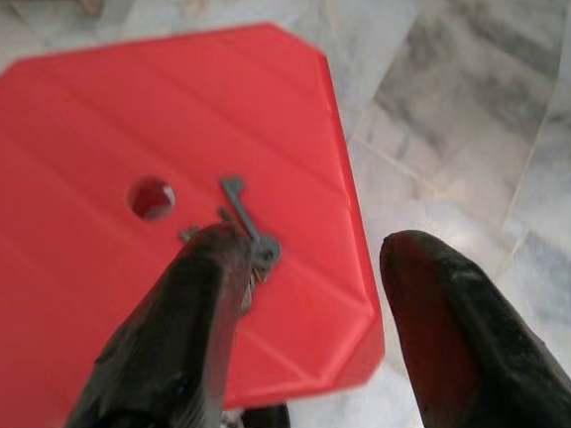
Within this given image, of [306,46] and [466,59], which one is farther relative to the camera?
[466,59]

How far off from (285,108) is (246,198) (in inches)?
2.85

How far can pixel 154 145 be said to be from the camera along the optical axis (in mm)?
279

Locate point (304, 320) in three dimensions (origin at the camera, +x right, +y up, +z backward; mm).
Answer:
(11, -63, -239)

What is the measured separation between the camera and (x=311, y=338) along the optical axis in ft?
0.775

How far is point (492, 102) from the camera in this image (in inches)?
30.58

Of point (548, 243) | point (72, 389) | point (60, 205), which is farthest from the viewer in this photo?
point (548, 243)

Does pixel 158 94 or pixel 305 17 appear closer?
pixel 158 94

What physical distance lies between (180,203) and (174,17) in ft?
2.495

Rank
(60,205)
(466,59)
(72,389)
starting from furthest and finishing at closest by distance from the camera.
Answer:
(466,59), (60,205), (72,389)

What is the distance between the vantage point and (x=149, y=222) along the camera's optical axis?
0.262 meters

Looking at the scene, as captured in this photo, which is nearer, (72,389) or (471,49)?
(72,389)

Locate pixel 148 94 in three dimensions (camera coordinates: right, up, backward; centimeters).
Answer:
(-9.9, 8.6, -29.2)

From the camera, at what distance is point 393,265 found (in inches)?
3.75

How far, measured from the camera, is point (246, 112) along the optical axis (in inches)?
11.16

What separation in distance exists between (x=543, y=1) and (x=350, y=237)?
0.914 meters

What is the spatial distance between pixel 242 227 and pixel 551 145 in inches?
28.82

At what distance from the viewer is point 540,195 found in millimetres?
706

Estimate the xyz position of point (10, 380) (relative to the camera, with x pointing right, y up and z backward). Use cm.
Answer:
(-16.3, -9.9, -24.2)

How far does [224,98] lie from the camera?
0.944ft

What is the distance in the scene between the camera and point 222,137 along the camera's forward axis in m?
0.278

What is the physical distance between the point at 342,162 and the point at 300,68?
80 mm

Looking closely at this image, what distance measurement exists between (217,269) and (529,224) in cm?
75.8
